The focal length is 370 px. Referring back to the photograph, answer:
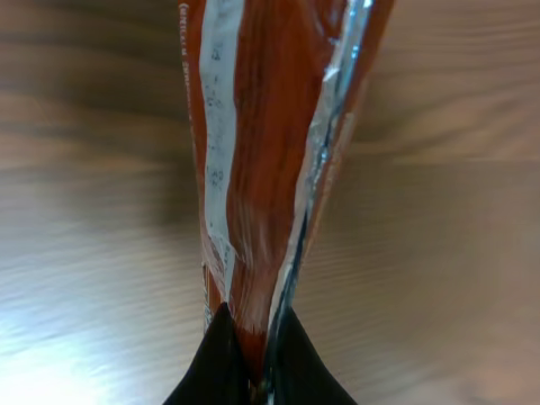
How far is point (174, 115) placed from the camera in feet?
0.562

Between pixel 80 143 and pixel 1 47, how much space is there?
0.150 ft

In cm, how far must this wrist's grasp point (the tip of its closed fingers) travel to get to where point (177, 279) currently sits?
9.4

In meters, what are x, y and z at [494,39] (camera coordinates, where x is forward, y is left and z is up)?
(0.283, -0.168, 0.122)

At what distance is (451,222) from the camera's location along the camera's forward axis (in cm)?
27.9

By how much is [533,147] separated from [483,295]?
13.3 cm

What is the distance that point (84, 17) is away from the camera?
0.487 ft

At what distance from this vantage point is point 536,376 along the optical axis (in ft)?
1.176

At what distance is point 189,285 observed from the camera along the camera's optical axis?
0.601 feet

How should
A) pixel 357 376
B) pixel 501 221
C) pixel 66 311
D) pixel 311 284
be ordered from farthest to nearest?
1. pixel 501 221
2. pixel 357 376
3. pixel 311 284
4. pixel 66 311

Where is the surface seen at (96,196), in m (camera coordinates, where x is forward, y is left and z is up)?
(0.157, 0.078, 0.003)

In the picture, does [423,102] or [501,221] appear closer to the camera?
[423,102]

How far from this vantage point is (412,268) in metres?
0.262

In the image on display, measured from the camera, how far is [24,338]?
5.86 inches

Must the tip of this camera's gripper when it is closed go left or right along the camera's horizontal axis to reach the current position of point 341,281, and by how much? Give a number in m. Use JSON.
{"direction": "right", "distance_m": 0.051}

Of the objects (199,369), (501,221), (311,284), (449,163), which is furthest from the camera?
(501,221)

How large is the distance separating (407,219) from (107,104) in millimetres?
201

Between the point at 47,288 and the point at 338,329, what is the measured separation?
0.167 m

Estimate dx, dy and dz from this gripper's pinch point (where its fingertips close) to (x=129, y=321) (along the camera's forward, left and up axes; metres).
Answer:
(0.075, 0.061, -0.022)

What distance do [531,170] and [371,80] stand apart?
0.631 feet

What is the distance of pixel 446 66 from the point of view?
26.0 cm

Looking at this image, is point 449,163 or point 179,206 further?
point 449,163

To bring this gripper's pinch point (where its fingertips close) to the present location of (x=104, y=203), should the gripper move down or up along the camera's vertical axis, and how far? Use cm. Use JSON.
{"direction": "up", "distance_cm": 3.4}

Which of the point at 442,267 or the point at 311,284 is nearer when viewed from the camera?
the point at 311,284

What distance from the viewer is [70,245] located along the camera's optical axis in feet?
0.506

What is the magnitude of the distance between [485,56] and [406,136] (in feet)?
0.329

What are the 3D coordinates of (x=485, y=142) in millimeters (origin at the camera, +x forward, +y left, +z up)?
(289, -165, 46)
